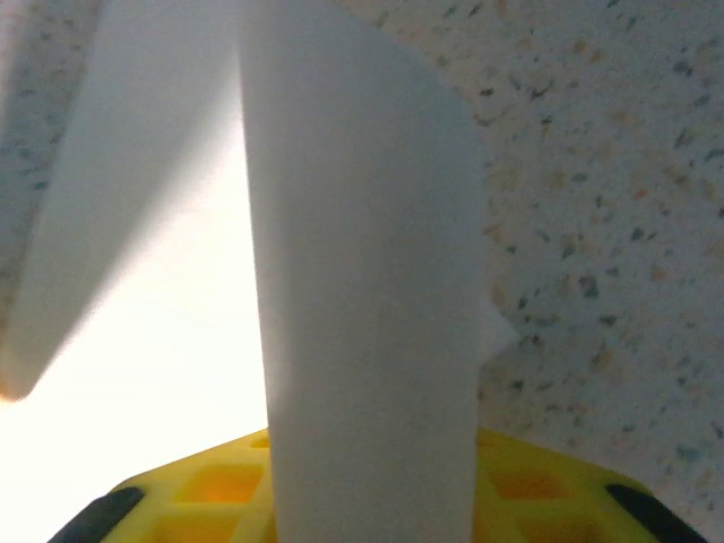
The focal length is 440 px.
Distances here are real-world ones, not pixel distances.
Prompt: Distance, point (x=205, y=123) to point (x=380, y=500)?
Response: 0.083m.

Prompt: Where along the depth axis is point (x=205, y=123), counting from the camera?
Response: 0.097m.

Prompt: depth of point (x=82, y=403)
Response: 0.127m.

